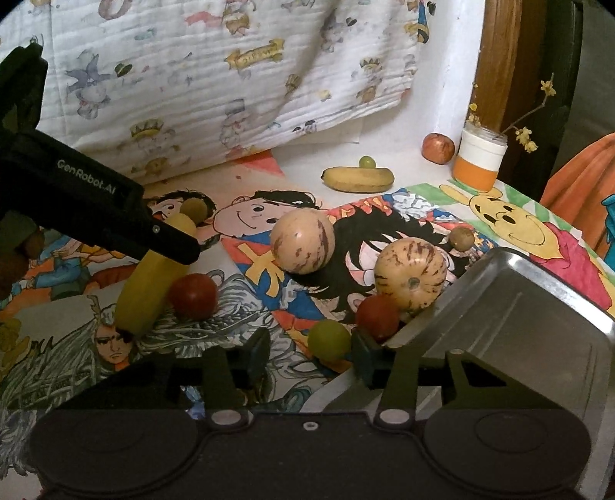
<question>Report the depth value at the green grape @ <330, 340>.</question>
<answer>16.2 cm</answer>
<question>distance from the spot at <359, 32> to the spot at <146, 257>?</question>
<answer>38.7 cm</answer>
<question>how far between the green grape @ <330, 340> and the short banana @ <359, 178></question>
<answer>23.7 cm</answer>
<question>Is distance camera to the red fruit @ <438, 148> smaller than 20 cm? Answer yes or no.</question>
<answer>No</answer>
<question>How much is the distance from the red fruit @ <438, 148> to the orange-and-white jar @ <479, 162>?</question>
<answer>10.3 cm</answer>
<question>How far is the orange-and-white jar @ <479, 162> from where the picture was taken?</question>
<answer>39.0 cm</answer>
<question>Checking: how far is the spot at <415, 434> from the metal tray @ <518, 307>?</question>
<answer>23.5 cm</answer>
